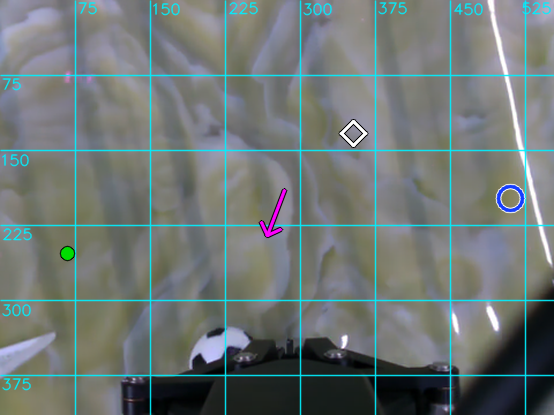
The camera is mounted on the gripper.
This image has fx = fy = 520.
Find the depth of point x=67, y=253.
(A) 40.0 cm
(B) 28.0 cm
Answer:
B
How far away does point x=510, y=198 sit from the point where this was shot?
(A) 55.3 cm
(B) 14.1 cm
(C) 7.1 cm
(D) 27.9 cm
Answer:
D
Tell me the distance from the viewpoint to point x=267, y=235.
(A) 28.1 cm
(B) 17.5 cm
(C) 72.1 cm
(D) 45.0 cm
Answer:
A
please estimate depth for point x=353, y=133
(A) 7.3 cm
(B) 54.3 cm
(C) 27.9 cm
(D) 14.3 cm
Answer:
C
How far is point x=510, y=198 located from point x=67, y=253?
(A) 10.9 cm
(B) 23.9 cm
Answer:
B
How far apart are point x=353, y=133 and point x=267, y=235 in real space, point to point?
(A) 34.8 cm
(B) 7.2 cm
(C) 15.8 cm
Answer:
B
